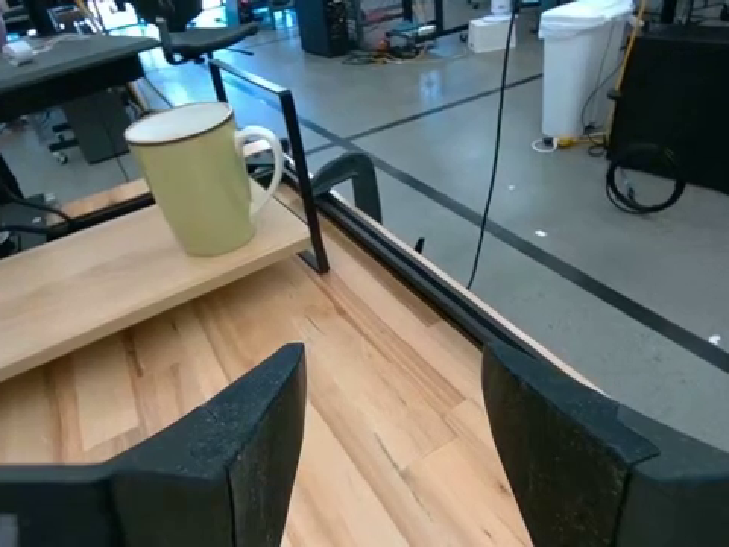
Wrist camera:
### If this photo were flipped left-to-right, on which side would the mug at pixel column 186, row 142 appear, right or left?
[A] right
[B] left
A

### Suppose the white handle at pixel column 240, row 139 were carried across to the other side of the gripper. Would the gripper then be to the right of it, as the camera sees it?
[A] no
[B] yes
A

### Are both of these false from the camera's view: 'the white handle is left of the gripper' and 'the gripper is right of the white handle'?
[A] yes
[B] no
B

